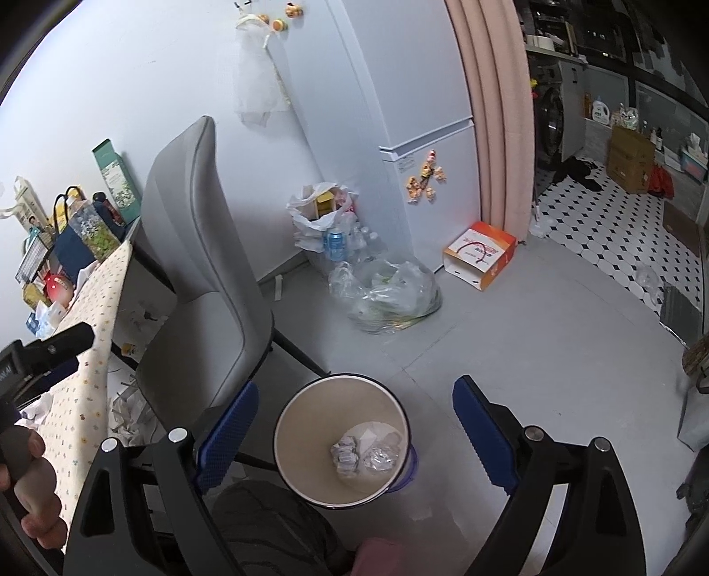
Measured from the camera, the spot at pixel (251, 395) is 0.10 m away.
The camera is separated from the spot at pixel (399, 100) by 0.59 m.
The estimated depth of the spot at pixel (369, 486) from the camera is 0.53 m.
